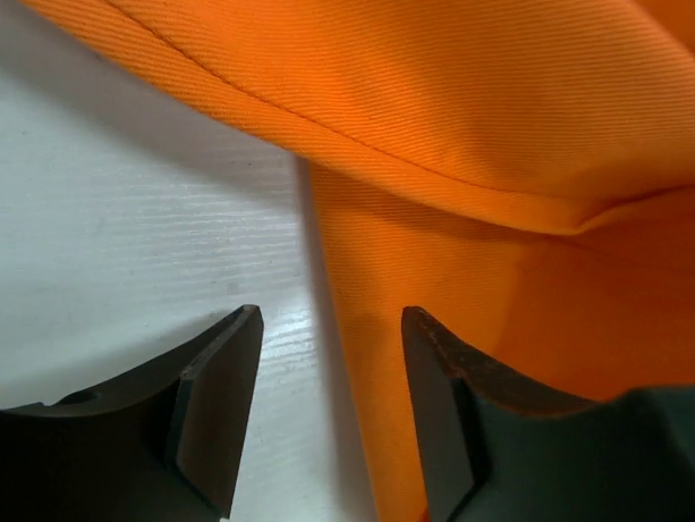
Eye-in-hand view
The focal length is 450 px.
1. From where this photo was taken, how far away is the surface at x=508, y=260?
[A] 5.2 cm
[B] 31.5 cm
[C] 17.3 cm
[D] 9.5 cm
C
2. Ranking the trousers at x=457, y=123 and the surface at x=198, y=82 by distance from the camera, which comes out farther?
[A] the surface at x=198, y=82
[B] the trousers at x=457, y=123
B
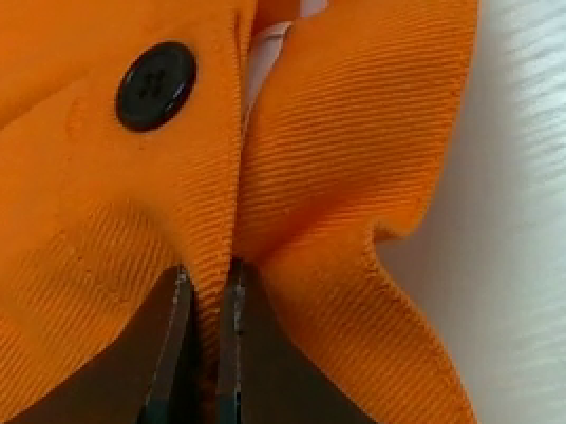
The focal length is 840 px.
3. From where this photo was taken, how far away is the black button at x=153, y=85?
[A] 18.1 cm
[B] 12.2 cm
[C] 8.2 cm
A
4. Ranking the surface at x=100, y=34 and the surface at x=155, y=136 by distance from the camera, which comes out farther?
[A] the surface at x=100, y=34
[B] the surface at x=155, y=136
A
